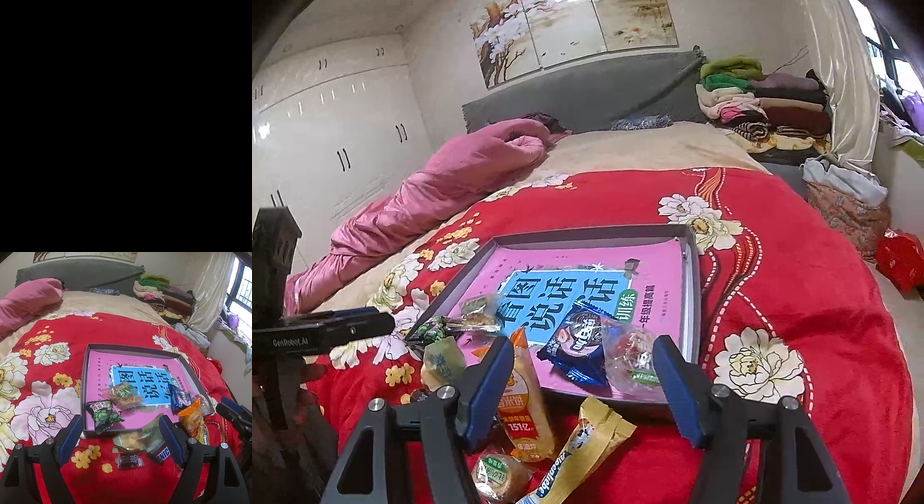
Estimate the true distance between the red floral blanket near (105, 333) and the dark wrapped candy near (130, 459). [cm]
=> 39.7 centimetres
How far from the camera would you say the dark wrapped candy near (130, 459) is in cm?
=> 14.7 centimetres
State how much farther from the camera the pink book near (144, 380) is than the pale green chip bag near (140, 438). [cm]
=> 13.1 centimetres
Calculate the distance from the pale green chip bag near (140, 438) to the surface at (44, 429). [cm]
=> 15.0 centimetres
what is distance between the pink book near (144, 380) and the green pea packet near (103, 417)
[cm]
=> 15.3 centimetres
